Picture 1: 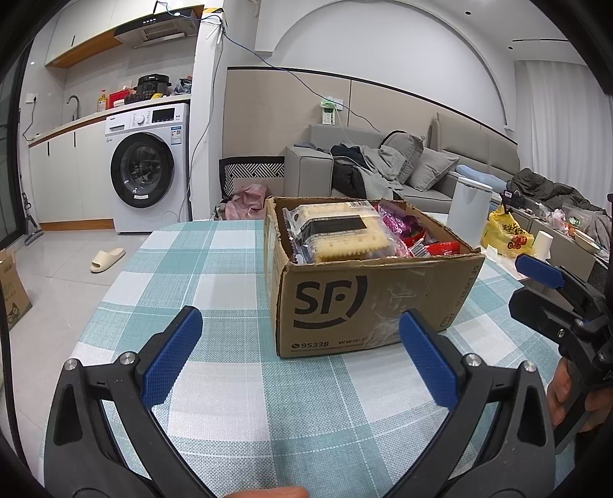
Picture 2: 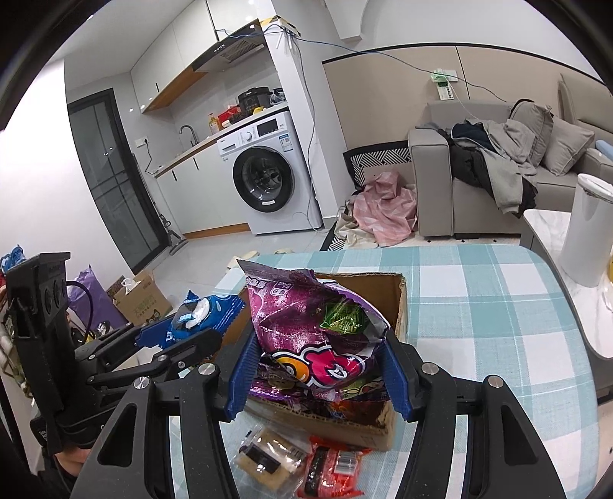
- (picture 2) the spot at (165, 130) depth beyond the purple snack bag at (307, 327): 2.04 meters
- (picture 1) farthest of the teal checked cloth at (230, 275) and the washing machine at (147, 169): The washing machine
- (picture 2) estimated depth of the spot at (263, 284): 0.12 meters
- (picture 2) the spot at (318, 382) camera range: 0.09 meters
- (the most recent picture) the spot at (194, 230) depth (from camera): 2.48 meters
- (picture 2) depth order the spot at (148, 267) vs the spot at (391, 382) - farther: The spot at (148, 267)
